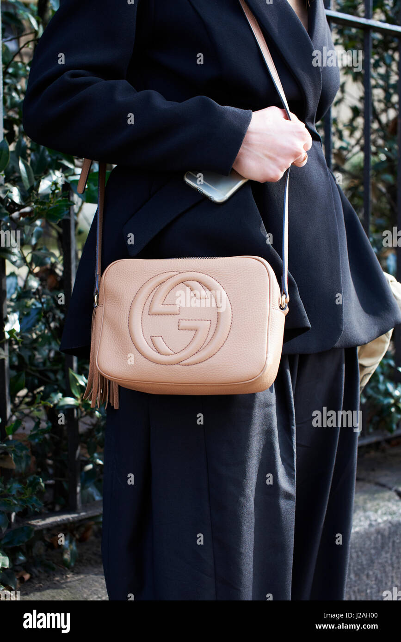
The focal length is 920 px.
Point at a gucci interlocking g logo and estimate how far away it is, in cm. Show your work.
Position in the image: (181, 317)
Edges: (130, 332), (229, 304)
Span in the image = √((229 − 130)² + (332 − 304)²) = 103 px
True span ≈ 11.4 cm
Distance = focal length × true span / span in the image = 920 × 11.4 / 103 = 101.8 cm
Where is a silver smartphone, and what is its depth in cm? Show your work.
Position in the image: (215, 184)
Edges: (184, 179), (245, 182)
Span in the image = √((245 − 184)² + (182 − 179)²) = 61 px
True span ≈ 7.2 cm
Distance = focal length × true span / span in the image = 920 × 7.2 / 61 = 108.6 cm
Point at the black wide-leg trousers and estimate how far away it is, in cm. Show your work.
Position in the image: (235, 488)
Edges: (104, 559), (356, 422)
Span in the image = √((356 − 104)² + (559 − 422)²) = 287 px
True span ≈ 35.2 cm
Distance = focal length × true span / span in the image = 920 × 35.2 / 287 = 112.8 cm
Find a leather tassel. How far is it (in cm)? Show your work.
Position in the image: (100, 381)
Edges: (94, 308), (106, 407)
Span in the image = √((106 − 94)² + (407 − 308)²) = 100 px
True span ≈ 12.3 cm
Distance = focal length × true span / span in the image = 920 × 12.3 / 100 = 113.2 cm
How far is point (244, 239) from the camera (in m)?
1.063
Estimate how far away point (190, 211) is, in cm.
107.0
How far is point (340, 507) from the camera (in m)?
1.297
